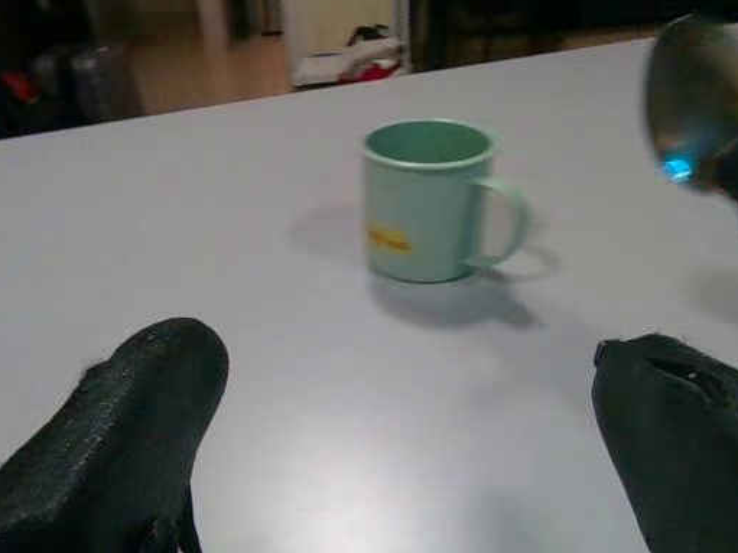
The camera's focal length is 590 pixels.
Estimate, in the real 3D scene, the distance from the spot at pixel (309, 347) to the spot at pixel (269, 172).
a. 16.4 centimetres
b. 11.2 centimetres
c. 23.9 centimetres
Answer:
c
Estimate how far the spot at pixel (341, 302) lies from the spot at pixel (292, 195) in the physical scene.
a. 15.1 centimetres
b. 8.0 centimetres
Answer:
a
Can you tell me whether the spot at pixel (292, 195) or the spot at pixel (309, 347) is closer to the camera?
a. the spot at pixel (292, 195)
b. the spot at pixel (309, 347)
Answer:
b
Tell me if the spot at pixel (711, 321) is nearer to the camera than 20 centimetres.
a. Yes
b. No
Answer:
b
Relative to the camera, is the spot at pixel (341, 302) farther off than the spot at pixel (657, 100)?
a. Yes
b. No
Answer:
a
